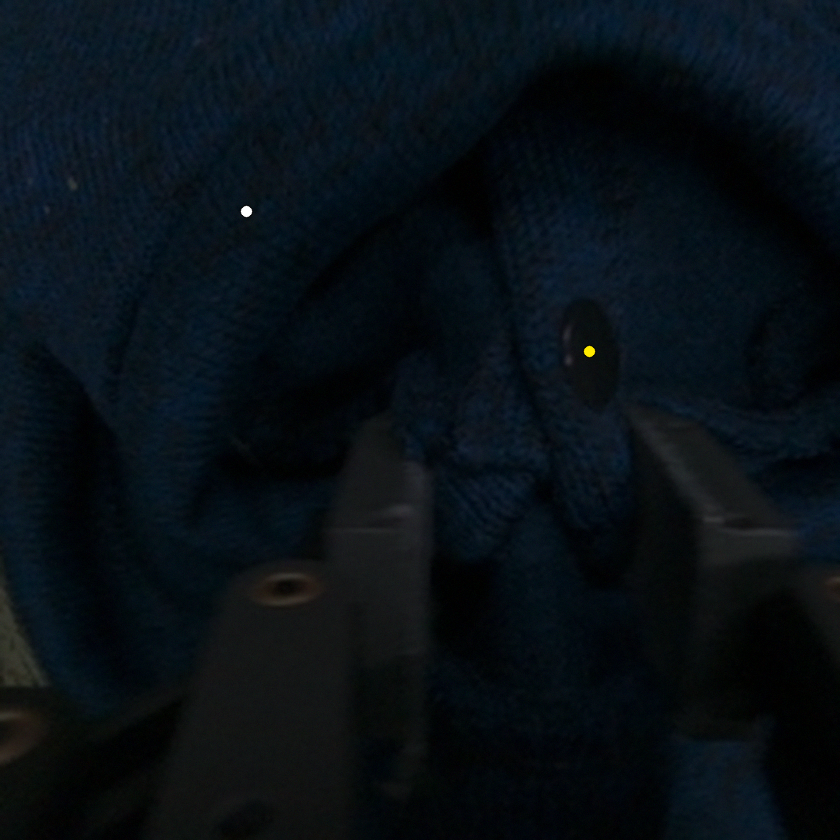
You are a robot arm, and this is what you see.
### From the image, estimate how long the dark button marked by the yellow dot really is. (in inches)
0.5 inches

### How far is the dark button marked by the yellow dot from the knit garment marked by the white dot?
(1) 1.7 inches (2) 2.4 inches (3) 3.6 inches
(1)

